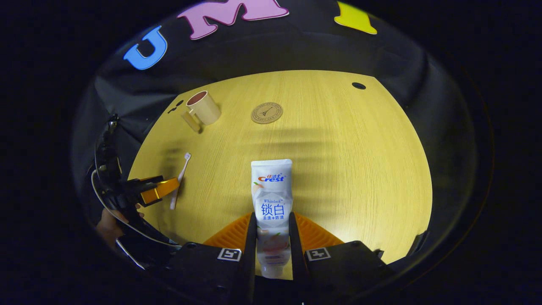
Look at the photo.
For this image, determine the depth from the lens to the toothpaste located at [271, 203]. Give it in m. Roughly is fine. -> ~0.13 meters
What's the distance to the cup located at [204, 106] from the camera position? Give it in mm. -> ~340 millimeters
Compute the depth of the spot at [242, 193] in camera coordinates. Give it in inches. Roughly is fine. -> ~11 inches
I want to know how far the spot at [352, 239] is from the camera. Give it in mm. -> ~175 millimeters
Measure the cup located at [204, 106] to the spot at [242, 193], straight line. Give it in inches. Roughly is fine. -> ~12 inches
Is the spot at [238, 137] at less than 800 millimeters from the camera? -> yes
